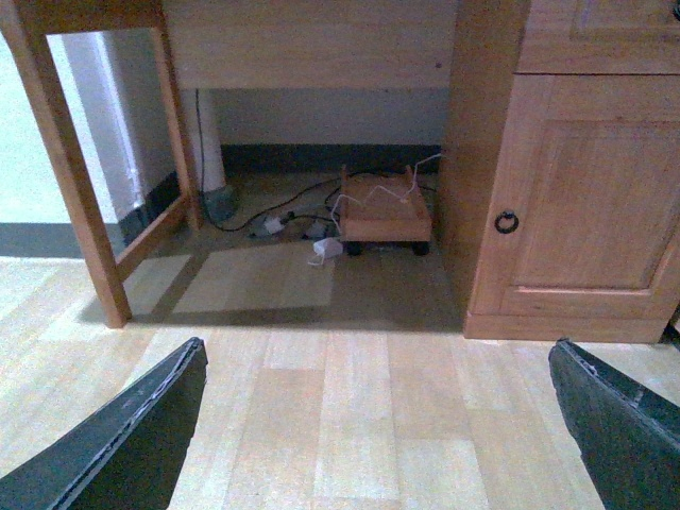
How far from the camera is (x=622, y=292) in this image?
2.721 ft

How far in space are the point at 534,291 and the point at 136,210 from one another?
43.06 inches

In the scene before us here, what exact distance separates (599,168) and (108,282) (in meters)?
0.966

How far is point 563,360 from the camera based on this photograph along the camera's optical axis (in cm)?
9.4

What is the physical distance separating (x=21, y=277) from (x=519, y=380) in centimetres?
124.2

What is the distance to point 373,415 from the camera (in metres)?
0.740

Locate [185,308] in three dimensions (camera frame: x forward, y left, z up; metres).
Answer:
(1.003, 0.368, -0.115)

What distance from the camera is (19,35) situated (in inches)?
25.48

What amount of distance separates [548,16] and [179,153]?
980 mm

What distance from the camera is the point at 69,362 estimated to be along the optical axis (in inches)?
33.47

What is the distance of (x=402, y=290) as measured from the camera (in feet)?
3.519

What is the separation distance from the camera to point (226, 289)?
3.504 ft

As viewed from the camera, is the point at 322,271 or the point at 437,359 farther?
the point at 322,271

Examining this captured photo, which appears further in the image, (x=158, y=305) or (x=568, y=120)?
(x=158, y=305)

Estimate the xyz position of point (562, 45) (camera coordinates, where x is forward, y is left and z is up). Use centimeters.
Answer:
(63.1, -33.5, 32.4)

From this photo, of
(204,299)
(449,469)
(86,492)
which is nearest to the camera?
(86,492)

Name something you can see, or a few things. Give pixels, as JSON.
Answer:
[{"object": "ring handle", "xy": [507, 222]}]

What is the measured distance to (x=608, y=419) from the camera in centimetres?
8.1
